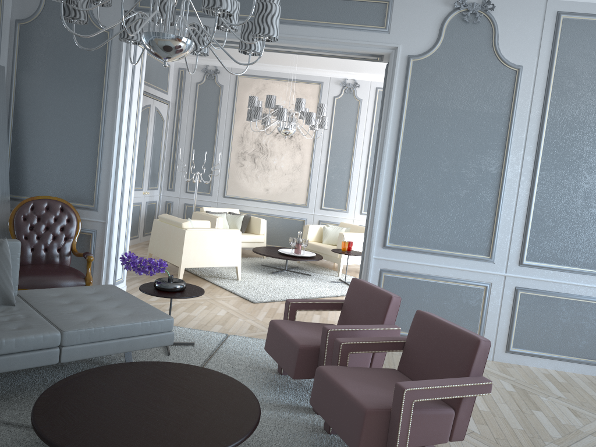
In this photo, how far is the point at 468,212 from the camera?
12.6 feet

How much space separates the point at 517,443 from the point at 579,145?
2186 millimetres

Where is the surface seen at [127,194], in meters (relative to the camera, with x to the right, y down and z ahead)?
(-1.43, -0.17, 4.31)

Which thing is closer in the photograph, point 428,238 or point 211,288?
point 428,238

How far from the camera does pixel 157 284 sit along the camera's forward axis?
10.7 feet

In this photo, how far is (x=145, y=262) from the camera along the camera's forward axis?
3.27 metres

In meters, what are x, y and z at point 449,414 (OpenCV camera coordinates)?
(0.63, 0.83, 2.14)

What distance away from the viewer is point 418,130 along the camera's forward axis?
3832mm

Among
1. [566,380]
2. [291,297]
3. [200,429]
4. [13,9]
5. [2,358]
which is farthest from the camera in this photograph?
[291,297]

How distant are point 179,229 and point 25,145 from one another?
1.62m

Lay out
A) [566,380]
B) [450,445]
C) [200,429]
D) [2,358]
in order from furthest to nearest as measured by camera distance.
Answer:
1. [566,380]
2. [450,445]
3. [2,358]
4. [200,429]

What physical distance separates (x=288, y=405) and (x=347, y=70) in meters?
5.53

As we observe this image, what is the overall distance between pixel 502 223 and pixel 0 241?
327cm

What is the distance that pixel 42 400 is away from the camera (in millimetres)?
2001

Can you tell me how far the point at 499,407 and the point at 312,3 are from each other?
3.03 meters

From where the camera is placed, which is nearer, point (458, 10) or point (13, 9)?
point (458, 10)

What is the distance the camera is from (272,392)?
2852 millimetres

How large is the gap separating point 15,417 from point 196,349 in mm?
1233

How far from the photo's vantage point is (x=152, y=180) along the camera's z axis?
7457 mm

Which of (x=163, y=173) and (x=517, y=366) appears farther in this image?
(x=163, y=173)

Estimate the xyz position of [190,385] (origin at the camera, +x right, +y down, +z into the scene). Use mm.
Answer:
(-476, 759, 2290)

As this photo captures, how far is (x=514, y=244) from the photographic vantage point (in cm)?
381

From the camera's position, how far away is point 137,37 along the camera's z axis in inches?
102
